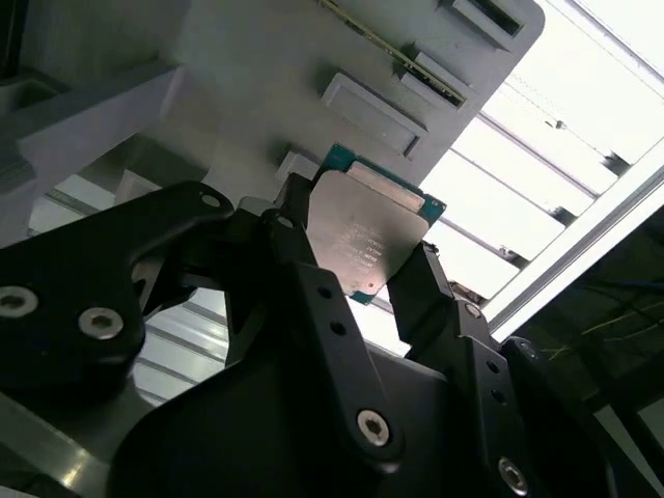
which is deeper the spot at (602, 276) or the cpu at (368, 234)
the spot at (602, 276)
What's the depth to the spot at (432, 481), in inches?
2.6 inches
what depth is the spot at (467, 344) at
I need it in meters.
0.097 meters
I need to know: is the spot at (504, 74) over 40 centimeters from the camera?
nope
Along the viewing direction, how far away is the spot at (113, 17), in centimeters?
19.9 centimeters
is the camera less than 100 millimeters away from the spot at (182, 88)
nope
